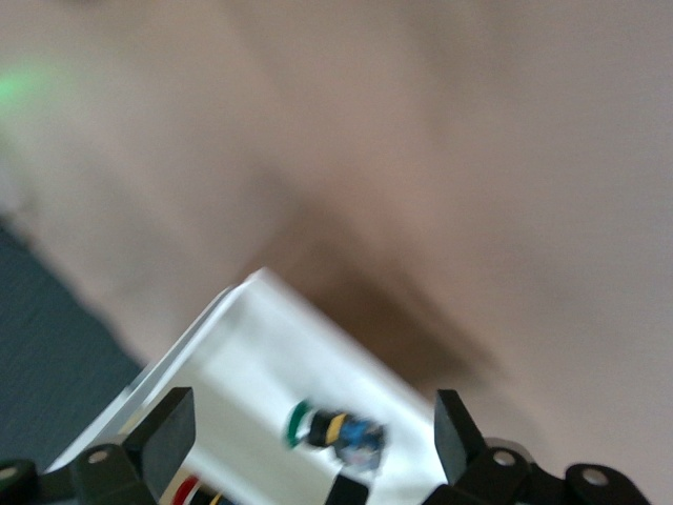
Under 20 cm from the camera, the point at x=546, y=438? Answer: No
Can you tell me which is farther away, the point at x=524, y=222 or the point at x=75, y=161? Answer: Between the point at x=524, y=222 and the point at x=75, y=161, the greater distance from the camera belongs to the point at x=75, y=161.
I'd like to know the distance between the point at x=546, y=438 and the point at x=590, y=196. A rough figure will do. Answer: The actual distance between the point at x=546, y=438 and the point at x=590, y=196 is close to 25 cm.
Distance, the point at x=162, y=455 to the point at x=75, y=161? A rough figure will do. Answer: From the point at x=162, y=455 to the point at x=75, y=161 it is 41 cm.
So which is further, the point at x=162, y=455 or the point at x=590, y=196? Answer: Comparing the point at x=162, y=455 with the point at x=590, y=196, the object at greater depth is the point at x=590, y=196.
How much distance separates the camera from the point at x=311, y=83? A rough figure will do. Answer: The depth of the point at x=311, y=83 is 25 cm.
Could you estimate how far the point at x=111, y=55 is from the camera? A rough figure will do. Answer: The scene depth at the point at x=111, y=55 is 31 cm.
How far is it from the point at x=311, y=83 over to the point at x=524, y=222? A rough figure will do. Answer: The real-world distance between the point at x=311, y=83 and the point at x=524, y=222 is approximately 15 cm.
